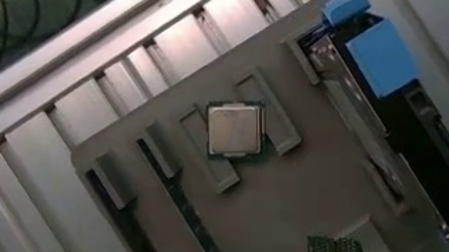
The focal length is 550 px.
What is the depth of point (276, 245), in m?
0.361
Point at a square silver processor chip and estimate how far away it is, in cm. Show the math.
Position in the image: (234, 123)
Opposite edges: (209, 131), (264, 128)
Size in the image = sqrt((264 - 209)^2 + (131 - 128)^2) = 55 px
Physical size ≈ 3.5 cm
Depth = focal length * physical size / size in the image = 550 * 3.5 / 55 = 35.0 cm
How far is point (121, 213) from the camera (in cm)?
34.5
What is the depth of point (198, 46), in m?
0.373
